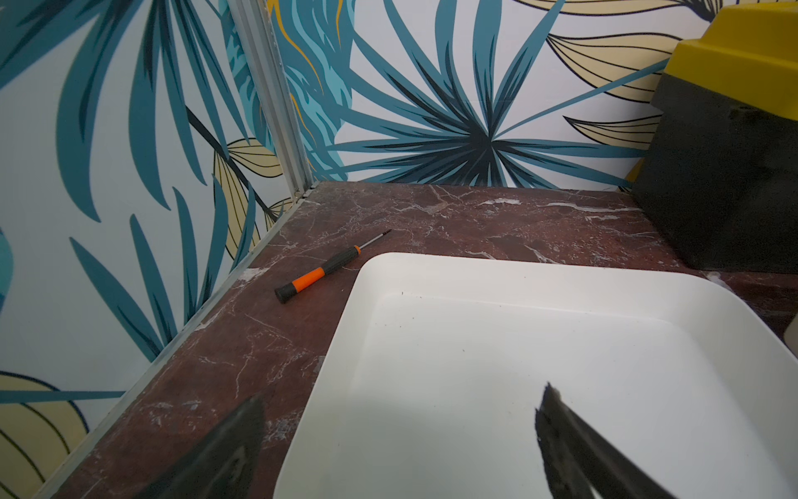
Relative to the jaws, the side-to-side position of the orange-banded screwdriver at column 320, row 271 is 3.1 in left.
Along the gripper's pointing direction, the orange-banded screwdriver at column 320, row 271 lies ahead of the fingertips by 7.3 in.
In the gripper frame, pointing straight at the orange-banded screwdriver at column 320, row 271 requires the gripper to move down.
